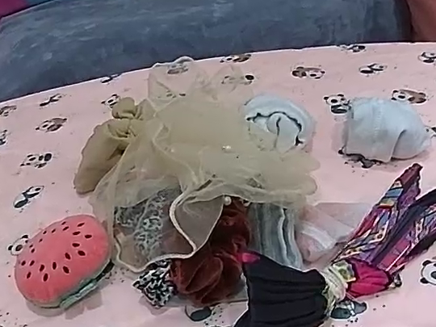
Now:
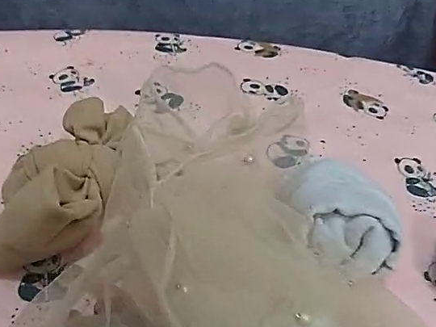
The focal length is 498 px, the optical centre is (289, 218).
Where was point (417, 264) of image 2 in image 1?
[334, 147]
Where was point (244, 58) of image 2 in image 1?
[226, 65]
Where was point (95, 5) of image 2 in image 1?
[127, 59]
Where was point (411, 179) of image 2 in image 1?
[335, 106]
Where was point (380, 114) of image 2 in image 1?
[318, 75]
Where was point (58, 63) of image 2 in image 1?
[106, 94]
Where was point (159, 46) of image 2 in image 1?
[170, 71]
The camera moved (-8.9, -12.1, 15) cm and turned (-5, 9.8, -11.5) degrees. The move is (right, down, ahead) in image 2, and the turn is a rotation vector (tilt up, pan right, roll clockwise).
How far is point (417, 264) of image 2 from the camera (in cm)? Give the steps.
In image 1: (334, 147)
Lens distortion: small
Corrected for the turn = (334, 147) rotated by (5, -9.8, 11.5) degrees = (267, 105)
Disparity in y = 105 - 264 = -159 px
Pixels from centre = 105 - 218 = -113 px
Depth = (focal length * move down - pixels from centre * move ahead) / disparity = (498 * (-12.1) - (-113) * 15) / (-159) = (-6025.8 - (-1695)) / (-159) = -4330.8 / (-159) = 27.2 cm
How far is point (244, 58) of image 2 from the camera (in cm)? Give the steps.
In image 1: (226, 65)
Lens distortion: too large to triangulate
Depth: about 37.4 cm
